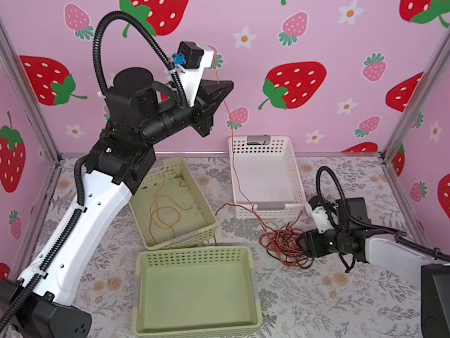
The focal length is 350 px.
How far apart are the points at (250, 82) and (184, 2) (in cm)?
30.1
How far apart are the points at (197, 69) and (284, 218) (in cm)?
64.7
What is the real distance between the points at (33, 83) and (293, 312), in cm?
99.3
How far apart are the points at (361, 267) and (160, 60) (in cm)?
78.6
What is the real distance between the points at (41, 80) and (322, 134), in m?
0.926
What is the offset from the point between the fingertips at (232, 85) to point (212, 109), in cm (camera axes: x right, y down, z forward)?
-3.8, 5.8, -6.6
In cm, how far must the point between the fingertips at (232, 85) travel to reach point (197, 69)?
11.2
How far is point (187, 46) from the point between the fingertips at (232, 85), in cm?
14.1
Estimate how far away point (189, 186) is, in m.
1.120
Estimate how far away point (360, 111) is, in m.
1.143
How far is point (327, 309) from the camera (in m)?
0.890
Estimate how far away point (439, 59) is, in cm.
96.8
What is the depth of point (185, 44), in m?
0.507
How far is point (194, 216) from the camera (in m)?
1.071
